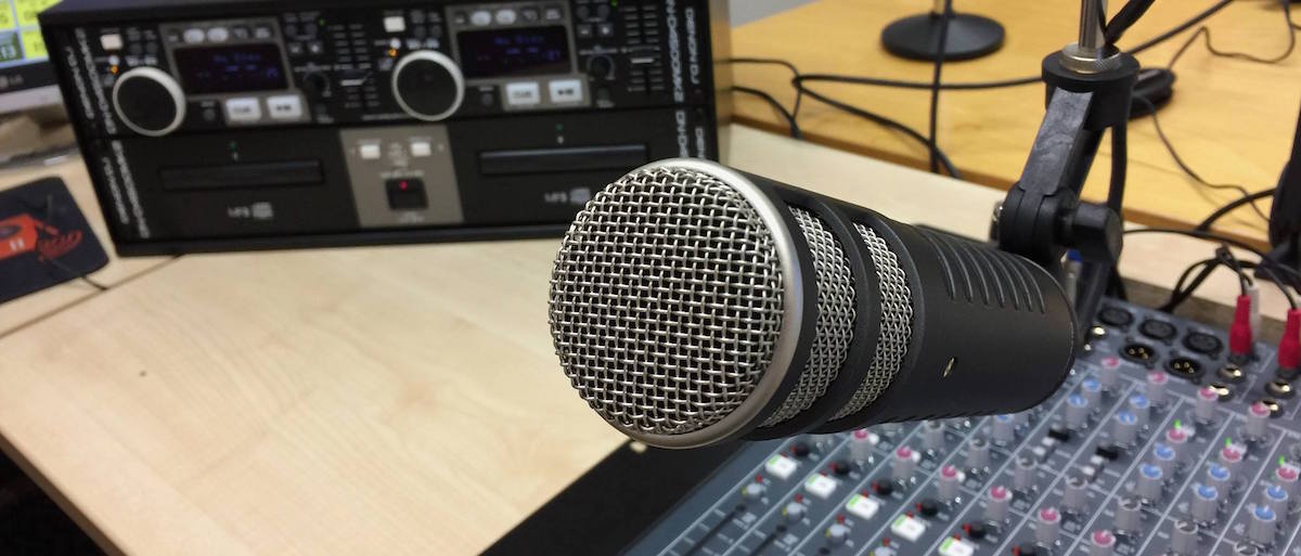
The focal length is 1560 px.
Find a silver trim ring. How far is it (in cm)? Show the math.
Position in the image: (783, 333)
Opposite edges: (731, 437), (757, 188)
Apparent size = √((757 - 731)² + (437 - 188)²) = 250 px
True size ≈ 5.1 cm
Depth = focal length · true size / apparent size = 1560 · 5.1 / 250 = 31.8 cm
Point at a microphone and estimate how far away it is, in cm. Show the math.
Position in the image: (791, 314)
Opposite edges: (553, 292), (1076, 341)
Apparent size = √((1076 - 553)² + (341 - 292)²) = 525 px
True size ≈ 11.1 cm
Depth = focal length · true size / apparent size = 1560 · 11.1 / 525 = 33.0 cm
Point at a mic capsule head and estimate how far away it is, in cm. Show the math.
Position in the image: (679, 302)
Opposite edges: (674, 445), (682, 160)
Apparent size = √((682 - 674)² + (445 - 160)²) = 285 px
True size ≈ 5.9 cm
Depth = focal length · true size / apparent size = 1560 · 5.9 / 285 = 32.3 cm
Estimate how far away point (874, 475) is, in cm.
46.5
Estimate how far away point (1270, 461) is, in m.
0.453
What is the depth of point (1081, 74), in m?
0.422
